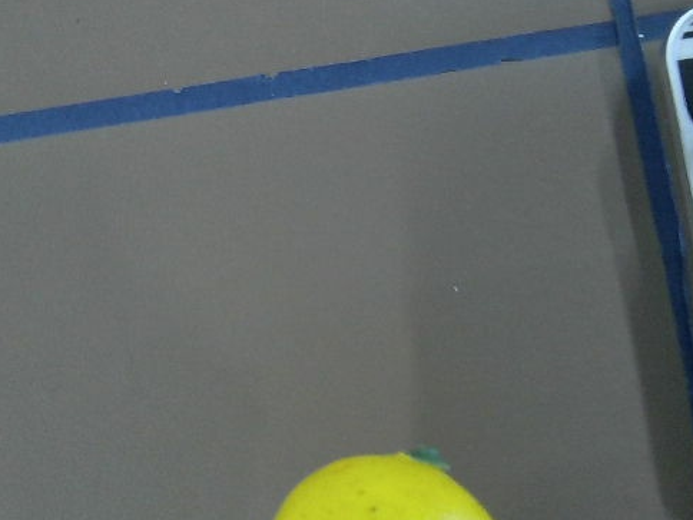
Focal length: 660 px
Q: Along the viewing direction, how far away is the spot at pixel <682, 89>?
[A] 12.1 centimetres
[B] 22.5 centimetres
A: B
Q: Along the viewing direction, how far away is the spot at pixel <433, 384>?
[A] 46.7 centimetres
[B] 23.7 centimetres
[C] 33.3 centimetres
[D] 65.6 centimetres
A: B
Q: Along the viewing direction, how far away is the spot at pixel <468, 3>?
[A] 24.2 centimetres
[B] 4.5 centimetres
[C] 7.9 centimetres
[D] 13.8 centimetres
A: A
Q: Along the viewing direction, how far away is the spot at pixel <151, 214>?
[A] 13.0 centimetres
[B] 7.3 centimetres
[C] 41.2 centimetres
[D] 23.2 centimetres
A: D
